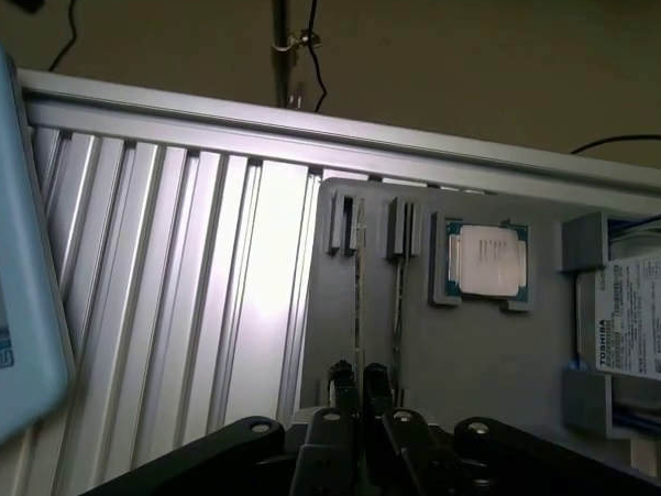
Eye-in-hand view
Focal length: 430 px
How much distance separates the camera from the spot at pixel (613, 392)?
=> 23.3 cm
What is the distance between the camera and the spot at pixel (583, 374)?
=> 25.0 cm
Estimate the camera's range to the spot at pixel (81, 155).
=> 26.4 cm
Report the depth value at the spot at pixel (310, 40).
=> 49.4 cm
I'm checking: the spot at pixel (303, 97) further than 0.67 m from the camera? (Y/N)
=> Y
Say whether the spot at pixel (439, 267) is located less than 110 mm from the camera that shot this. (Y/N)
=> N
